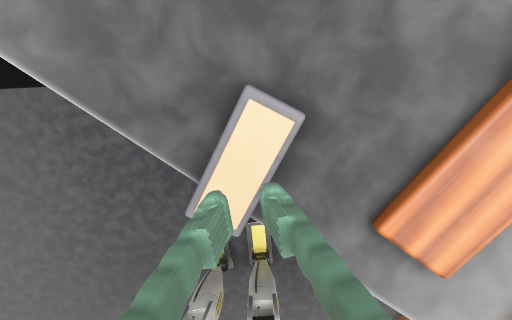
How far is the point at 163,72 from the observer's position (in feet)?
0.767

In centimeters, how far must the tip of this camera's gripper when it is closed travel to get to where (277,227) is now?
4.1

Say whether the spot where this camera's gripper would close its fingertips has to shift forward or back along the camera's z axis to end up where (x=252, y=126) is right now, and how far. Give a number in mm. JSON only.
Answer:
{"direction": "forward", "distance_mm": 52}

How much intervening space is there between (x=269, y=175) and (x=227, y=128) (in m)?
0.058

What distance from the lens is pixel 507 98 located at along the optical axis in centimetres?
23.2

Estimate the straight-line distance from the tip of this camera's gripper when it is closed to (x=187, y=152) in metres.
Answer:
0.111

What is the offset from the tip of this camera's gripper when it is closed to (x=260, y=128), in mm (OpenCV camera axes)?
(10, -60, 53)

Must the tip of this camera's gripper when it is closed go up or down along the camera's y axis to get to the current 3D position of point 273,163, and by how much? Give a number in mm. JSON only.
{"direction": "up", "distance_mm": 29}

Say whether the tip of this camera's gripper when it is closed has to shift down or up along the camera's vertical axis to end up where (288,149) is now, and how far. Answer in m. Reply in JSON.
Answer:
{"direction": "up", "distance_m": 0.043}

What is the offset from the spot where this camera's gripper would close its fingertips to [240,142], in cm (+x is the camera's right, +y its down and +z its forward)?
(-0.7, -4.8, 5.6)

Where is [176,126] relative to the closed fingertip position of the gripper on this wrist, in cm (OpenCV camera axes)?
(-6.9, -6.5, 7.5)

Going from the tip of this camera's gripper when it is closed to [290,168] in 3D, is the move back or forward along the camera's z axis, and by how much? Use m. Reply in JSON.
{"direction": "forward", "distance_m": 0.092}

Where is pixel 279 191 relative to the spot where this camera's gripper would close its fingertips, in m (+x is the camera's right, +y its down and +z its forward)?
(0.021, -0.014, -0.015)

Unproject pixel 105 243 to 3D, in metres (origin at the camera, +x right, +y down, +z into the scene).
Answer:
(-0.681, 0.378, 1.178)

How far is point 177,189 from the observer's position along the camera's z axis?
1.109 meters

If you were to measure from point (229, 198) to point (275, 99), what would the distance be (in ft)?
0.329

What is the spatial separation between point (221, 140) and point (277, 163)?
2.17 inches

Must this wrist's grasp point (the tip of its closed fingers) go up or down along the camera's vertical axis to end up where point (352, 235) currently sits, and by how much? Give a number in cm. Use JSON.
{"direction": "down", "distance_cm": 5.2}

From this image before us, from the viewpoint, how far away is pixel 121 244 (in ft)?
3.877

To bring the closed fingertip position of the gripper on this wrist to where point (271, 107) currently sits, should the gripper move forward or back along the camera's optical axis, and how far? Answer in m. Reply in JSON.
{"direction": "forward", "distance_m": 0.051}
